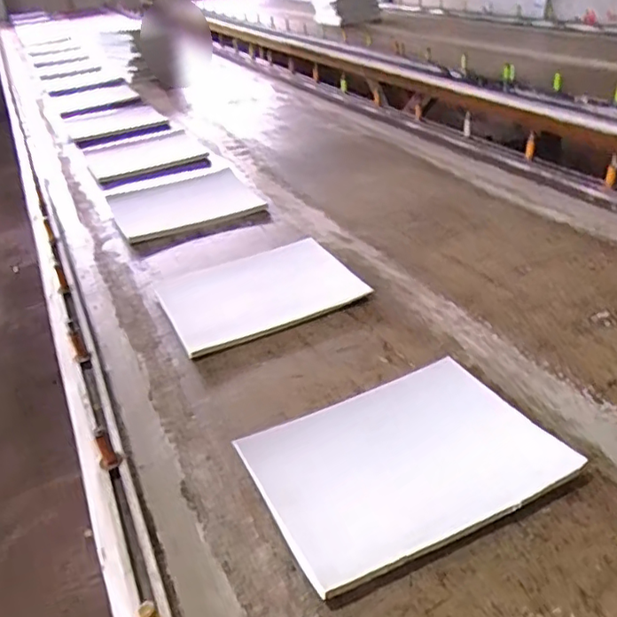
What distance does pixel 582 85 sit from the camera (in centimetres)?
148.7

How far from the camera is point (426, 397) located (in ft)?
2.11

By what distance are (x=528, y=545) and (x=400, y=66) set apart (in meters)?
2.06

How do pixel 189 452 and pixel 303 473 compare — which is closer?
pixel 303 473

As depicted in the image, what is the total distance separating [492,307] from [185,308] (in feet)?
1.42

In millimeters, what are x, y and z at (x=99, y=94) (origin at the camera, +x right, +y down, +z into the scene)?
(-875, -897, 2433)

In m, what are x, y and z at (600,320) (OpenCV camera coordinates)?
(0.372, 0.015, 0.740)

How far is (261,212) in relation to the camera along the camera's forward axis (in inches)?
43.79

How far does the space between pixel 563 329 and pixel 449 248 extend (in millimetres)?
246

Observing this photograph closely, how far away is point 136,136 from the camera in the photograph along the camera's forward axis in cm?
165.2

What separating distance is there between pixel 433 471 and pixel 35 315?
83.07 inches

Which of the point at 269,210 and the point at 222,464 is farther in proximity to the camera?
the point at 269,210

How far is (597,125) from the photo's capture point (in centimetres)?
148.5

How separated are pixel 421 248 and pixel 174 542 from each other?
595mm

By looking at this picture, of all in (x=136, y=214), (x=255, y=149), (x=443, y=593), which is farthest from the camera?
(x=255, y=149)

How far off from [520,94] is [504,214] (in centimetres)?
80.0

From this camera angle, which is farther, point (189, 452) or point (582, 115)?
point (582, 115)

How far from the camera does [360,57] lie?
2154 millimetres

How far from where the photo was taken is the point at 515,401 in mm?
639

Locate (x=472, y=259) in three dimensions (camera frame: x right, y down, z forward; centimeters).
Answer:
(25.2, -7.6, 89.4)

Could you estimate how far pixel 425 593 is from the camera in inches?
18.43

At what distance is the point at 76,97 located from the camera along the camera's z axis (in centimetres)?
235.7

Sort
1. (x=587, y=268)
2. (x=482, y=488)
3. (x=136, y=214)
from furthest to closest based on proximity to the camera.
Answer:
(x=136, y=214), (x=587, y=268), (x=482, y=488)
